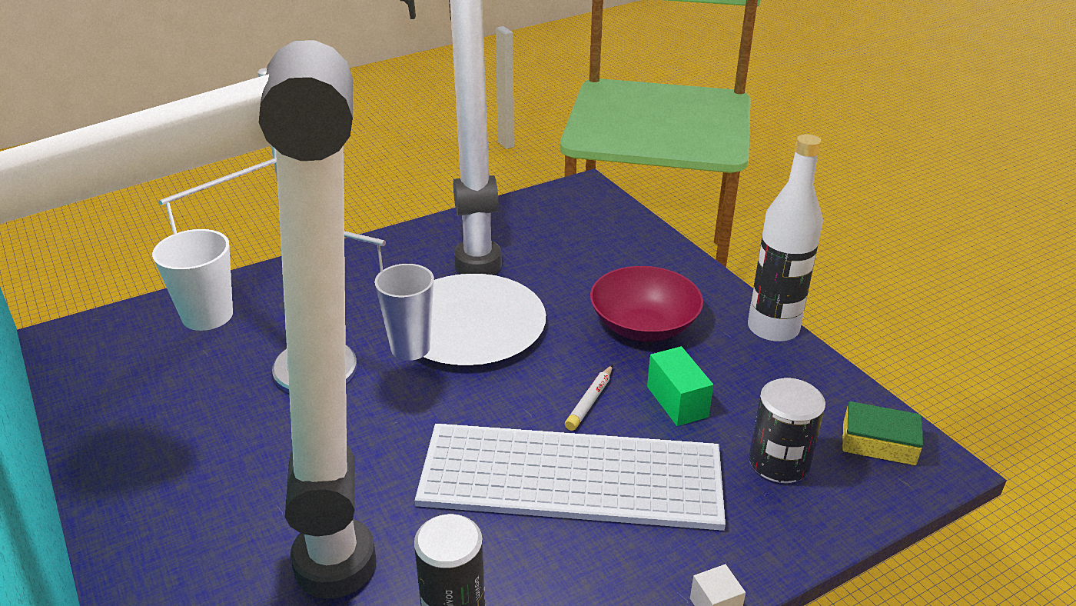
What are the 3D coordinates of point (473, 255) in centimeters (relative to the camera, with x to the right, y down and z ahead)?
(-10.1, -7.4, 148.5)

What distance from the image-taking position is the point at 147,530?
3.561 ft

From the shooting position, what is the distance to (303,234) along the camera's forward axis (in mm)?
769

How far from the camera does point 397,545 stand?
3.509 ft

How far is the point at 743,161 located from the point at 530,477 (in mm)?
1255

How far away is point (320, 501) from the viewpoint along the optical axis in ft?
3.056

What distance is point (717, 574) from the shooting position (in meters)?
0.993

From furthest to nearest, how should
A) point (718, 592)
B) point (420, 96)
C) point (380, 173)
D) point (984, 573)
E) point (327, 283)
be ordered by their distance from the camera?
1. point (420, 96)
2. point (380, 173)
3. point (984, 573)
4. point (718, 592)
5. point (327, 283)

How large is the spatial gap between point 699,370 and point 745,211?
1.740 meters

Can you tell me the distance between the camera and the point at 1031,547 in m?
1.853

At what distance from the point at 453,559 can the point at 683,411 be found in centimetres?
42.5

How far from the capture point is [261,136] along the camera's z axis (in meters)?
0.715

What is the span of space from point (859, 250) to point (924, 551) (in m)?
1.086

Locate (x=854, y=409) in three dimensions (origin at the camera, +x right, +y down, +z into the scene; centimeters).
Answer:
(39.9, 13.4, 120.2)

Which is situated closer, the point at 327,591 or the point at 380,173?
the point at 327,591

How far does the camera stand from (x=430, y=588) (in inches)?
36.47

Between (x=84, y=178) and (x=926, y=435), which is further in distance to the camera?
(x=926, y=435)
